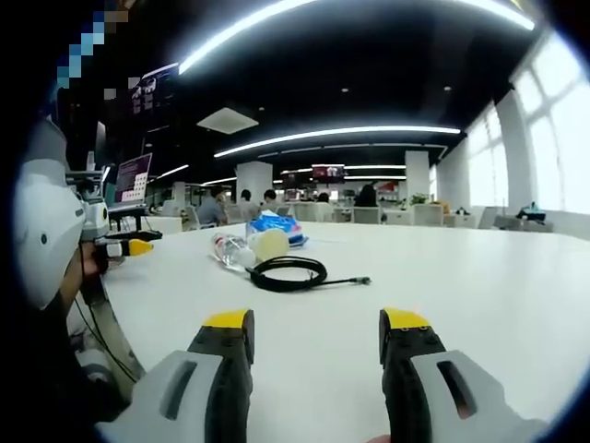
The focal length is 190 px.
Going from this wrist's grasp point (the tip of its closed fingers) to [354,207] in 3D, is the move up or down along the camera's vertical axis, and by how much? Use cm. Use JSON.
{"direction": "up", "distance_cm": 32.2}

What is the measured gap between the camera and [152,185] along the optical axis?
14.263 ft

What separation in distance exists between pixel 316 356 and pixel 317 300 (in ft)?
0.343

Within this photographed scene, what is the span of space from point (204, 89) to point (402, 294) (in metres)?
3.531

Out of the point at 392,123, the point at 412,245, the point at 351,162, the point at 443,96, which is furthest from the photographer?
the point at 351,162

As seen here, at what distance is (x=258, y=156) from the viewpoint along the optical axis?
16.500ft

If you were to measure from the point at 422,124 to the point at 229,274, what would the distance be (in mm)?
4690

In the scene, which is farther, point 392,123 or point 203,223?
point 392,123

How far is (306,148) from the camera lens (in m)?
5.109

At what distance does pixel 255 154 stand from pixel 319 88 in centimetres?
294.8

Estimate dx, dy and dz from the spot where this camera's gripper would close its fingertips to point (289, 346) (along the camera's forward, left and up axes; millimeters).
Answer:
(20, 33, -52)

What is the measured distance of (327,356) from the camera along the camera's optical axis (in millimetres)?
135

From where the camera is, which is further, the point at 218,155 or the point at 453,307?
the point at 218,155

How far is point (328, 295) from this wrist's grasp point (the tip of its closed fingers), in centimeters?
13.1

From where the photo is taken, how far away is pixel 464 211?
2.736 metres

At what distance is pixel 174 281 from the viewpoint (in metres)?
0.258

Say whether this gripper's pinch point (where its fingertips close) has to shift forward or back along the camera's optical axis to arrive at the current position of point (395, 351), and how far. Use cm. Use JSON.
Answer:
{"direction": "back", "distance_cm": 6.4}

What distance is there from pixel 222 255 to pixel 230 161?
5419mm

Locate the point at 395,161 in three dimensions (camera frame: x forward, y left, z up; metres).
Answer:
(5.209, -2.408, 1.869)

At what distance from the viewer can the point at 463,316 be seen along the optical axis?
160mm

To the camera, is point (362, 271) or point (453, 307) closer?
point (453, 307)

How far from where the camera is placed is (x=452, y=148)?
426.8 centimetres

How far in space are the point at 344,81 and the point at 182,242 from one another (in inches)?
118.54

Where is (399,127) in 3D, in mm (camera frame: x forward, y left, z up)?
(3639, -1877, 2125)

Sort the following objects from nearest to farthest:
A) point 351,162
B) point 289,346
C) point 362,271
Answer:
point 289,346 → point 362,271 → point 351,162

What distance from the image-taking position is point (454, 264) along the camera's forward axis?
1.120 feet

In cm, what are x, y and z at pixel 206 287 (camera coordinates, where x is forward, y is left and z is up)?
(25.3, 16.4, -9.5)
